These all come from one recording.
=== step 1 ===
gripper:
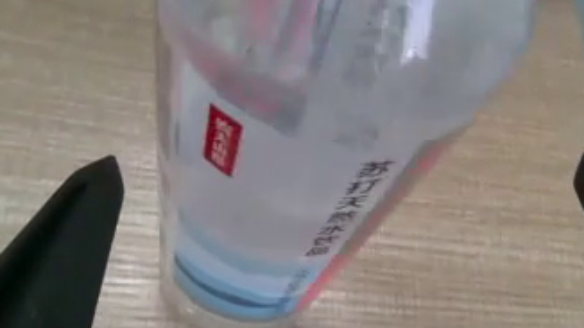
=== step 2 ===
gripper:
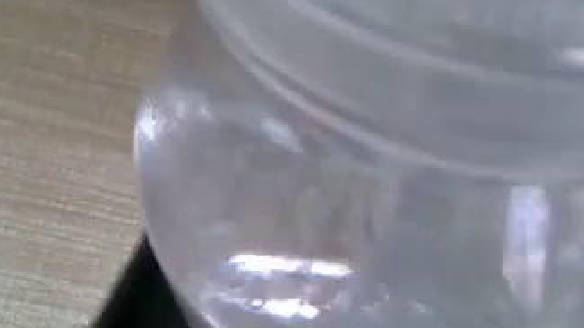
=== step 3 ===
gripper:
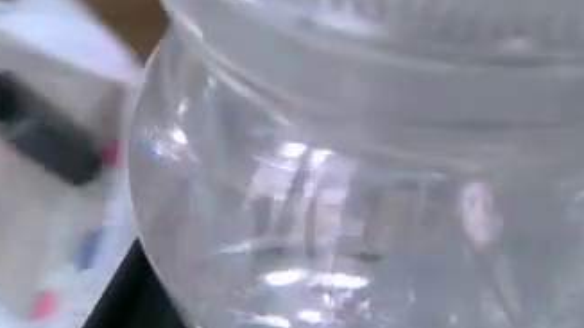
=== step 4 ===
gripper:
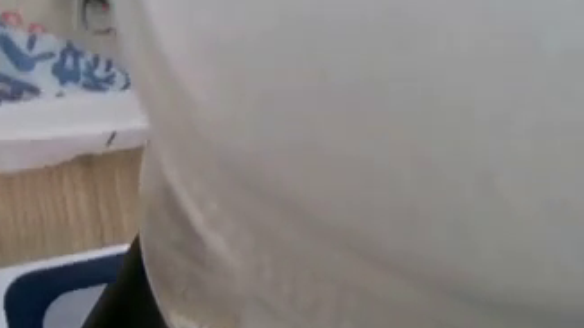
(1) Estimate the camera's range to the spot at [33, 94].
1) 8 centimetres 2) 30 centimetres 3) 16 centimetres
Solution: 2
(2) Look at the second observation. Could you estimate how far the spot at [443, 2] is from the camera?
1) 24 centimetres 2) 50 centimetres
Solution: 1
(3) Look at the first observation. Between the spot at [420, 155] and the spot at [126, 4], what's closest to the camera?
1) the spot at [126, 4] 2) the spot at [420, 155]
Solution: 2
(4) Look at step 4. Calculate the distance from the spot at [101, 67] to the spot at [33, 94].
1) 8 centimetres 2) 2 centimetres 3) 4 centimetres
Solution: 3
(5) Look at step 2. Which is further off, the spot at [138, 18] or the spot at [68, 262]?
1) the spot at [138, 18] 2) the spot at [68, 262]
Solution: 1
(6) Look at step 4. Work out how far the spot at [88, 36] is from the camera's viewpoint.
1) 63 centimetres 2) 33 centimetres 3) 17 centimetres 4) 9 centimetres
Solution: 2
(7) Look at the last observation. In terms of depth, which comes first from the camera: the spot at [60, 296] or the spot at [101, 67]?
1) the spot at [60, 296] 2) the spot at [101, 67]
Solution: 1
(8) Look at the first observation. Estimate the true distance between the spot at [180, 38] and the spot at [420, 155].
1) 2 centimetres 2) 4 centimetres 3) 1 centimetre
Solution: 2
